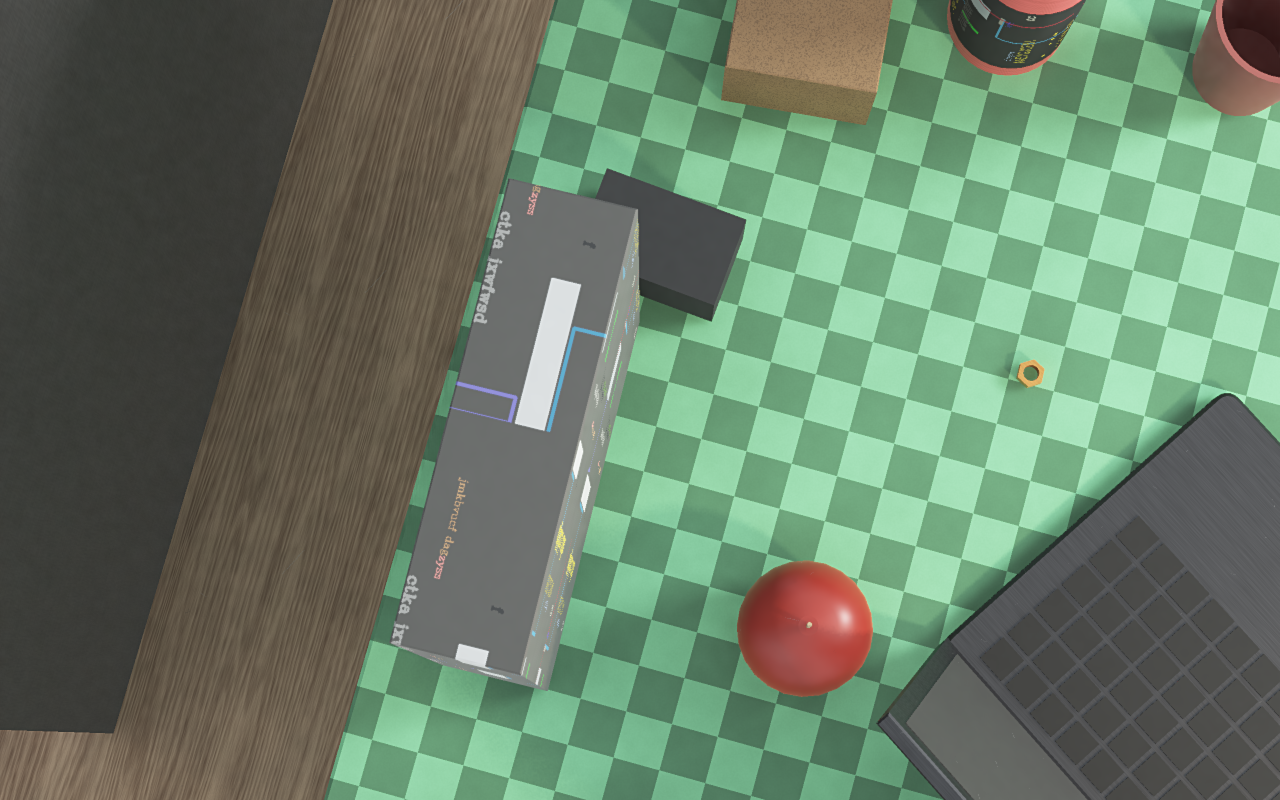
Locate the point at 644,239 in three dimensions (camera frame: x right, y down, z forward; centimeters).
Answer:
(0.2, -8.2, 136.7)

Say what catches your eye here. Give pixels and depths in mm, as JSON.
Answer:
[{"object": "block", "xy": [678, 244], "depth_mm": 1367}]

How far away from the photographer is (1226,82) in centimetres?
136.6

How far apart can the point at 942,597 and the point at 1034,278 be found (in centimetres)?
17.6

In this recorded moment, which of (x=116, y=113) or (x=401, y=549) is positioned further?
(x=116, y=113)

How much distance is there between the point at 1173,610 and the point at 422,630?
462mm

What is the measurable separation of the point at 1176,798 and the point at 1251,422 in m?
0.199

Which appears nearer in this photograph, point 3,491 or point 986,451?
point 986,451

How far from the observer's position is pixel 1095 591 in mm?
1384

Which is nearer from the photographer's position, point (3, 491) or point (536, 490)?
point (536, 490)

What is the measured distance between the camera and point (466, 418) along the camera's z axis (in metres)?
1.111

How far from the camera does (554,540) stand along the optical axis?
1104 millimetres

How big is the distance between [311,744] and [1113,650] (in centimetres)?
108.2

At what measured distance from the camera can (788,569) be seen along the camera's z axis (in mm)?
1351

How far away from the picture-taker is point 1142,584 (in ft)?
4.541

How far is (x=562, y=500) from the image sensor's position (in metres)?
1.106

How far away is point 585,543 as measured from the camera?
140.0cm

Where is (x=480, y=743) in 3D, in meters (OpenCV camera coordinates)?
(-0.083, 0.178, 1.387)
